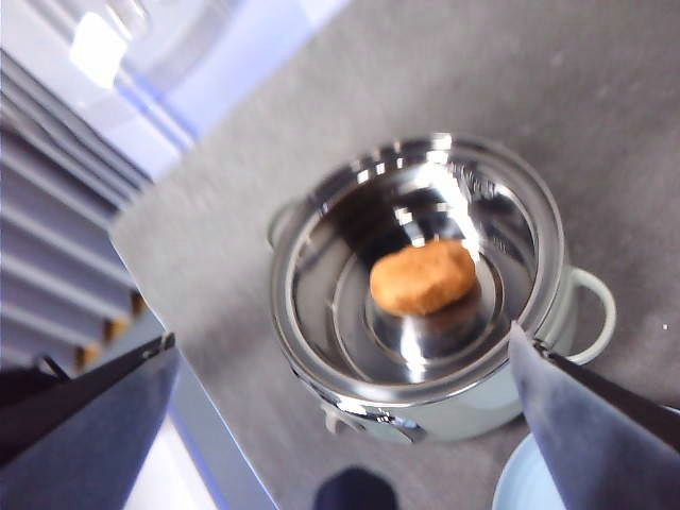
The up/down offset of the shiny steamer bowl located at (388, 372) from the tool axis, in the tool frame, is 0.19 m down.
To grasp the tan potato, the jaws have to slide right.
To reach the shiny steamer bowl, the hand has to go right.
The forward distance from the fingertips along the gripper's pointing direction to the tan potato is 0.25 m.
